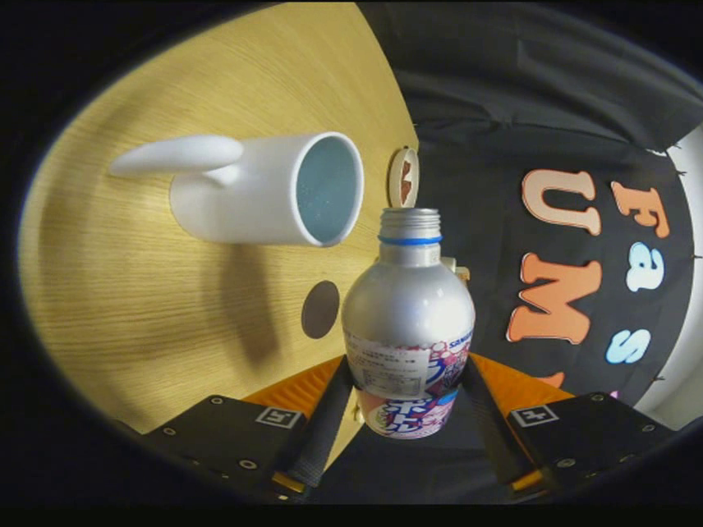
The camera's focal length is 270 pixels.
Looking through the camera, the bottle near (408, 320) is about 4.1in away.
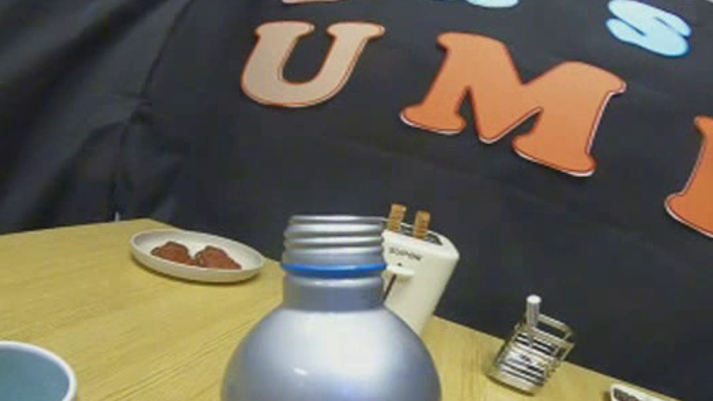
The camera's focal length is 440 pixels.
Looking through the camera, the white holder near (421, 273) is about 20.3in away.
